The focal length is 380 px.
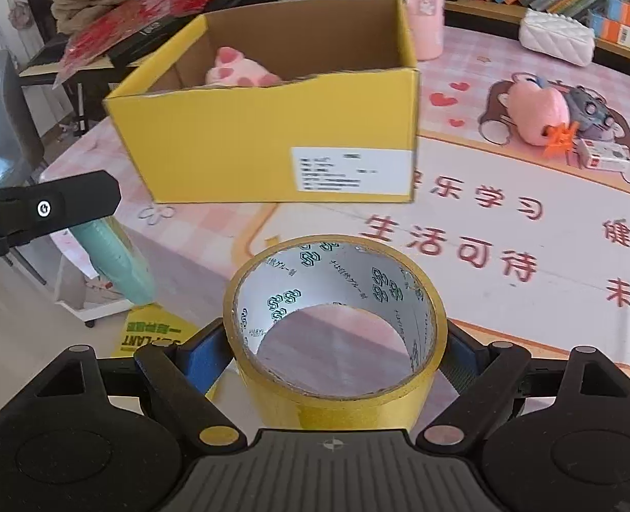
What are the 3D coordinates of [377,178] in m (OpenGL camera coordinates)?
(0.046, 0.057, -0.278)

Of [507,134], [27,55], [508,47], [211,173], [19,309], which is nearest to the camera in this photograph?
[211,173]

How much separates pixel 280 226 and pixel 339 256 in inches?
6.17

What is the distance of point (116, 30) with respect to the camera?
703mm

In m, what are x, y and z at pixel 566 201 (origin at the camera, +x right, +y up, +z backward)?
(0.215, 0.044, -0.273)

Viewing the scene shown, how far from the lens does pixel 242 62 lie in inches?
13.83

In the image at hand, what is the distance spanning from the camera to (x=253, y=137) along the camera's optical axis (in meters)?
0.261

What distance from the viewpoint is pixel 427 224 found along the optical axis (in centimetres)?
27.9

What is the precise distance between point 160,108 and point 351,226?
0.553 ft

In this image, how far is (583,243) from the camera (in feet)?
0.804

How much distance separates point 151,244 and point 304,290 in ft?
0.699

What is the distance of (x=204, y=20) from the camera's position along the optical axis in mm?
373

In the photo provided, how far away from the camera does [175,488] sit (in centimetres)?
4.6

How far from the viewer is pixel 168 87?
326 millimetres

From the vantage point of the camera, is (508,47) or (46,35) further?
(46,35)

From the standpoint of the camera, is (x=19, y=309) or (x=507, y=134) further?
(x=19, y=309)

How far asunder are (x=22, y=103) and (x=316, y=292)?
1.501m

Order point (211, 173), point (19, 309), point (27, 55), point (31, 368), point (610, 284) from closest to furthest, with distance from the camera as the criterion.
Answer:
point (610, 284)
point (211, 173)
point (31, 368)
point (19, 309)
point (27, 55)

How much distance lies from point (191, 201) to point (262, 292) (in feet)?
0.704

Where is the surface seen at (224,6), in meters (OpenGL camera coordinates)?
(-0.188, 0.494, -0.631)

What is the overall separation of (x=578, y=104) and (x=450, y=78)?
0.173 m

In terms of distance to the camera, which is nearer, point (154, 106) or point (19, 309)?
point (154, 106)

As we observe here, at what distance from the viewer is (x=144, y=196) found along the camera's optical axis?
0.346m
